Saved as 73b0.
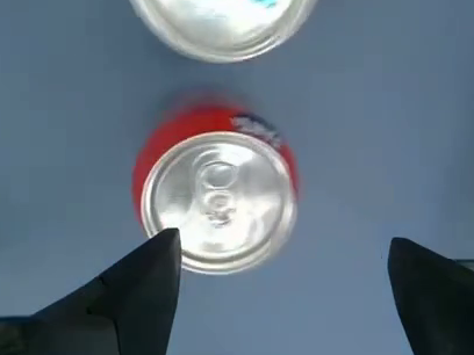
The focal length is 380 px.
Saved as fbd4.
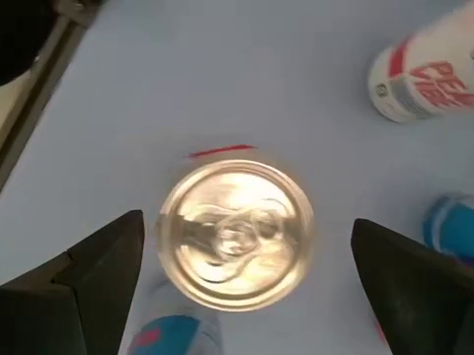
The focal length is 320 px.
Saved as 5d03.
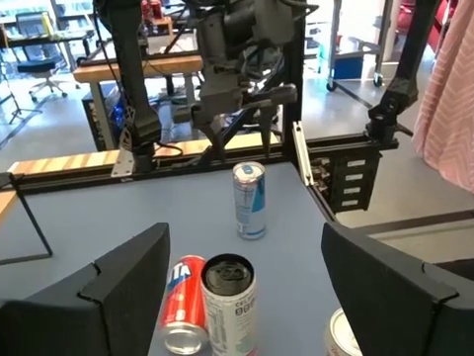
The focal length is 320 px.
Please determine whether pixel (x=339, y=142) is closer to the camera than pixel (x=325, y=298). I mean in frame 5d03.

No

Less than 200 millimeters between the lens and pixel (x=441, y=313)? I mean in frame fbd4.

Yes

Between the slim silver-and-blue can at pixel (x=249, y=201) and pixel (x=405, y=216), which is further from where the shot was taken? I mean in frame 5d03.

Pixel (x=405, y=216) sits farther back.

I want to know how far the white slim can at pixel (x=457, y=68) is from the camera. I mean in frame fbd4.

The depth is 161 millimeters.

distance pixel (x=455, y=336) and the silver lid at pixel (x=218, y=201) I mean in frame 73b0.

Approximately 90 millimeters.

